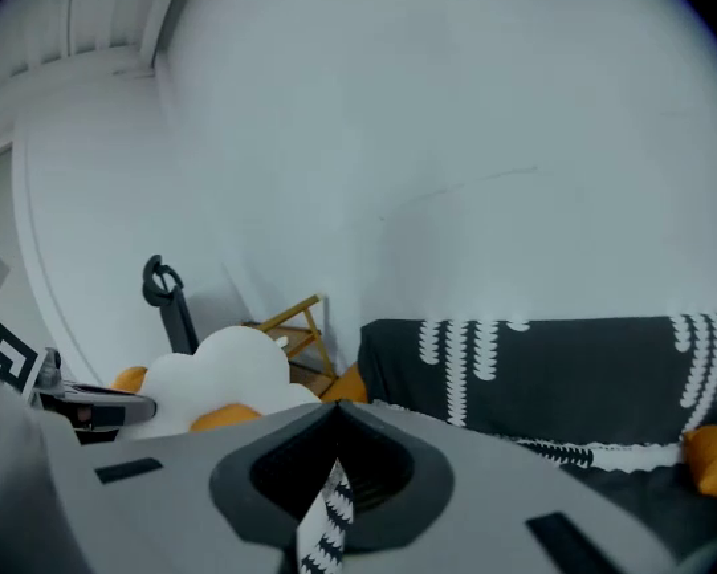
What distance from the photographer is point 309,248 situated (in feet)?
2.06

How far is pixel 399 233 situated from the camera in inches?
17.92

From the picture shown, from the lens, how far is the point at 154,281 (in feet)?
1.52

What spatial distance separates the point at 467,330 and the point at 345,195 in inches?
17.05

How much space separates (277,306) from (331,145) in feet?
2.33

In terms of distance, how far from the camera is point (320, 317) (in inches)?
29.30

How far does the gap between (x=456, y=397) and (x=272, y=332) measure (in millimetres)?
704

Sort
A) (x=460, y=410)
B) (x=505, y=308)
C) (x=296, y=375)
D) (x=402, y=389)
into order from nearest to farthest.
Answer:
(x=505, y=308) < (x=460, y=410) < (x=402, y=389) < (x=296, y=375)

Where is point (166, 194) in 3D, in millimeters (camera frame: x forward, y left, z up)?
(752, 1013, 526)

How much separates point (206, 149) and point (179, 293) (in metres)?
0.76

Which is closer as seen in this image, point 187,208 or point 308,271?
point 308,271

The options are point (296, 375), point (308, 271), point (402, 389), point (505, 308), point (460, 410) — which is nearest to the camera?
point (505, 308)

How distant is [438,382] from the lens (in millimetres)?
454

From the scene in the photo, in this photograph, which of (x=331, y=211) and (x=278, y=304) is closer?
(x=331, y=211)

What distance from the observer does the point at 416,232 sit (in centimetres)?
43.2

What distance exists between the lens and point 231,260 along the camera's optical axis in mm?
952

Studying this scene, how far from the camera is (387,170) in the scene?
0.40 m

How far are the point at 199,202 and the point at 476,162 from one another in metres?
1.28

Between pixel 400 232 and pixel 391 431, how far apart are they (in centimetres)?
43.4

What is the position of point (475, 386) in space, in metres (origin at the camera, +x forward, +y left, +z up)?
(0.399, -0.274, -0.224)

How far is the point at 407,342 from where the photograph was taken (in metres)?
0.50

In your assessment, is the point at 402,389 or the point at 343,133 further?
the point at 402,389

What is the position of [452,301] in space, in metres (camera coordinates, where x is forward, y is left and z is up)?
(0.447, -0.220, -0.032)
